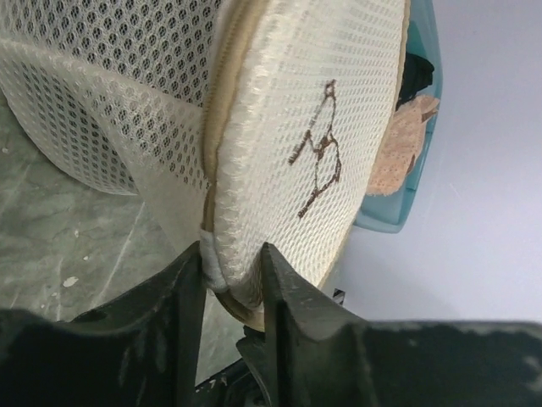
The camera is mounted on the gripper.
Prompt: Please report the distance between the lens and the spot at pixel (56, 194).
Response: About 182 mm.

Prompt: Of the spot at pixel (100, 184) and the spot at pixel (218, 128), which lies nearer to the camera?
Response: The spot at pixel (218, 128) is nearer.

Prompt: How far is the spot at pixel (424, 231) from where the picture was taken?
Response: The depth is 636 mm.

Prompt: What's the depth to the spot at pixel (70, 81)?
Response: About 119 mm.

Prompt: Estimate how far from the lens the spot at pixel (79, 108) is.
Response: Roughly 129 mm.

Prompt: What distance is the spot at pixel (455, 58) from the camera at?
Response: Around 613 mm.

